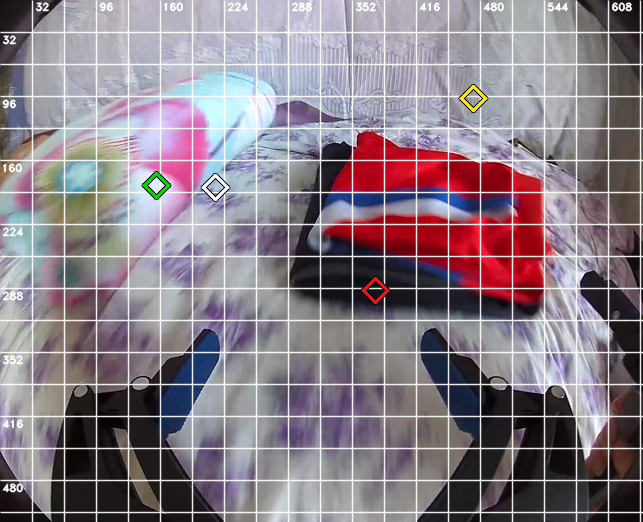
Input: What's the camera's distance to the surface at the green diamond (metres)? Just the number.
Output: 0.156
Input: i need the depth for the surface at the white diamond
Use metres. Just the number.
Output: 0.268
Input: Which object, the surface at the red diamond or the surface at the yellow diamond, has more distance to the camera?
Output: surface at the yellow diamond
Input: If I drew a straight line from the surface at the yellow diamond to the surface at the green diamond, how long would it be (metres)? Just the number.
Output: 0.484
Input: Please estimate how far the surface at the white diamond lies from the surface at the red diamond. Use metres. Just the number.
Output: 0.219
